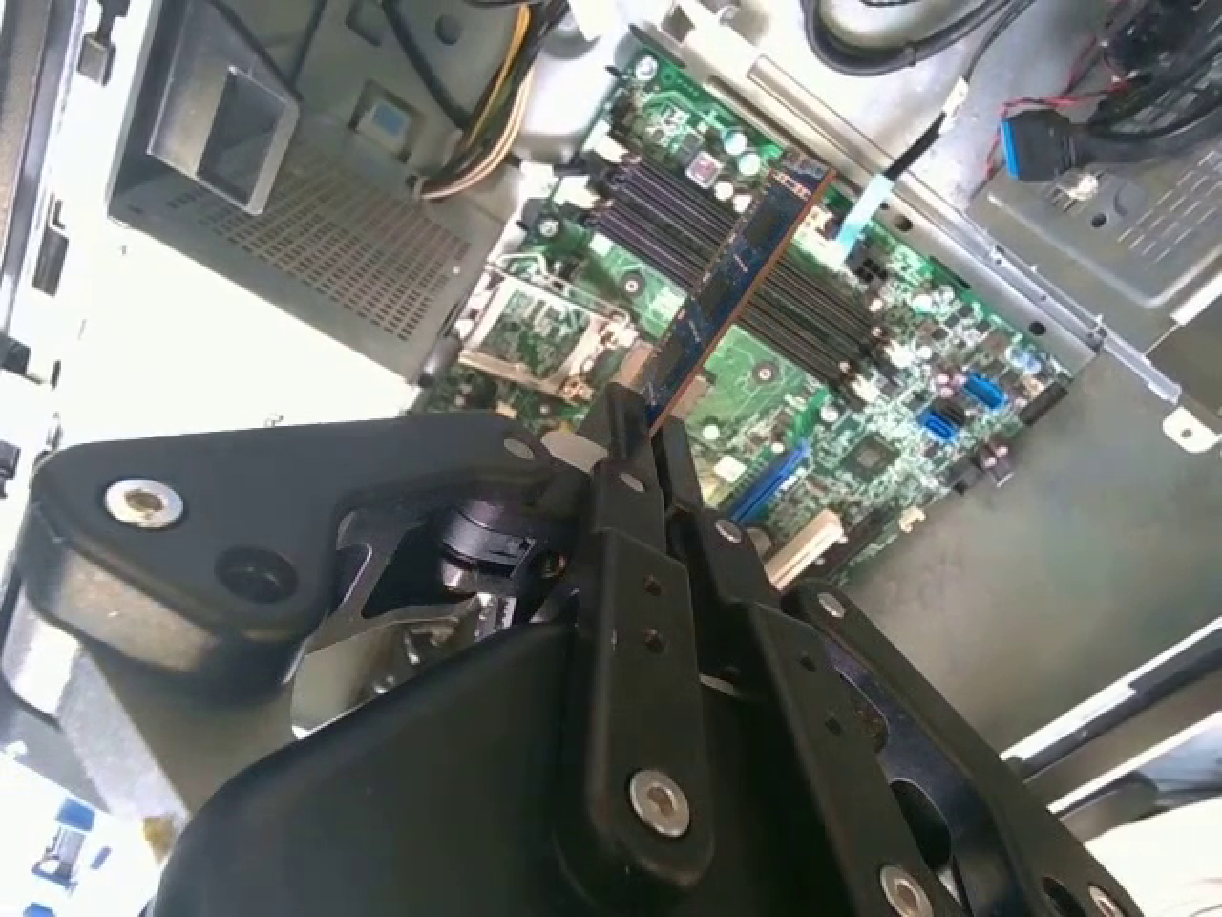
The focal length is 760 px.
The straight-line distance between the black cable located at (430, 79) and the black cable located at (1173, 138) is 25 cm.
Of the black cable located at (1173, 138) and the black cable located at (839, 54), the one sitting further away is the black cable located at (839, 54).
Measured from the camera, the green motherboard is 33 cm away.
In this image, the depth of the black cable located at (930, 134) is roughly 29 cm.
